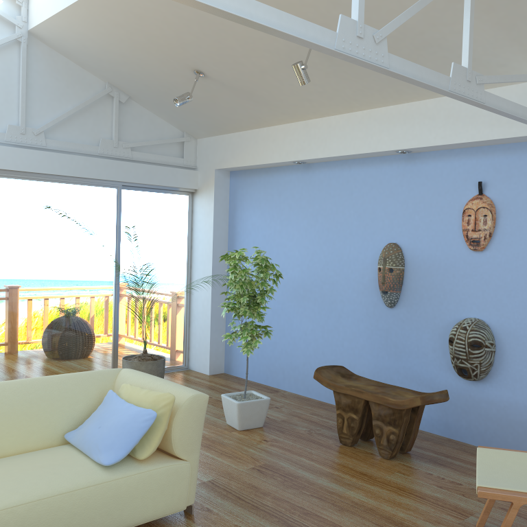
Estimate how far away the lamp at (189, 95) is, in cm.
518.5
